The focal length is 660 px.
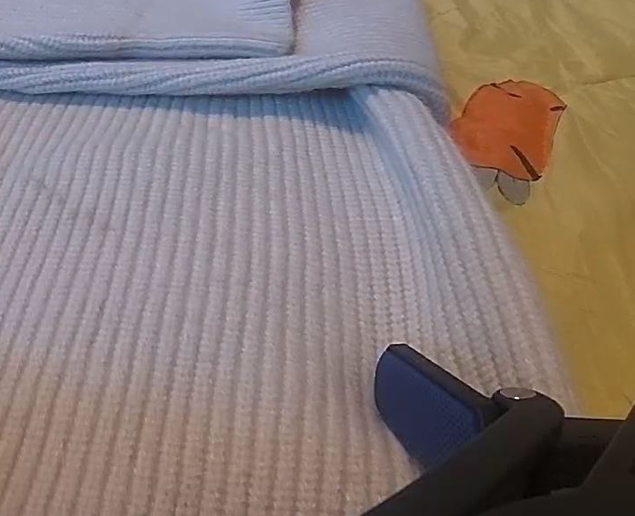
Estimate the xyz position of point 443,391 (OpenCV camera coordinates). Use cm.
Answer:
(2.3, 2.3, 11.4)

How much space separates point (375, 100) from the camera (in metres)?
0.221

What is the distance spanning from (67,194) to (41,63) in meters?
0.074

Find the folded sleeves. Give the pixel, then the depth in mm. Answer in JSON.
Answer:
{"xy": [21, 4], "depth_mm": 239}

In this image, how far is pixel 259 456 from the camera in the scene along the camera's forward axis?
0.429ft

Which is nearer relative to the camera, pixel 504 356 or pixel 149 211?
pixel 504 356

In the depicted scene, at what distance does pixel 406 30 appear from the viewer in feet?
0.838

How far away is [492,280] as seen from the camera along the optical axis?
15.6cm

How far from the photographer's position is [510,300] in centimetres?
15.0

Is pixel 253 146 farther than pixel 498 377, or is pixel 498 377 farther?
pixel 253 146

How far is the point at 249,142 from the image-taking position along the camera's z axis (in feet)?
0.693

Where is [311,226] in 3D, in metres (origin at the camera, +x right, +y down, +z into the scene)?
(-0.002, -0.009, 0.184)

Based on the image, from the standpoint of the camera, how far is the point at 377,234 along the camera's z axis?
187mm

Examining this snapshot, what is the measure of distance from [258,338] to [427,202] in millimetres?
65

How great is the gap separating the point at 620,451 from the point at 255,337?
92mm

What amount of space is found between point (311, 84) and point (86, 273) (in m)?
0.110

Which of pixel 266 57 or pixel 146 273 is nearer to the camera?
pixel 146 273

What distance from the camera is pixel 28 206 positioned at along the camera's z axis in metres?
0.171
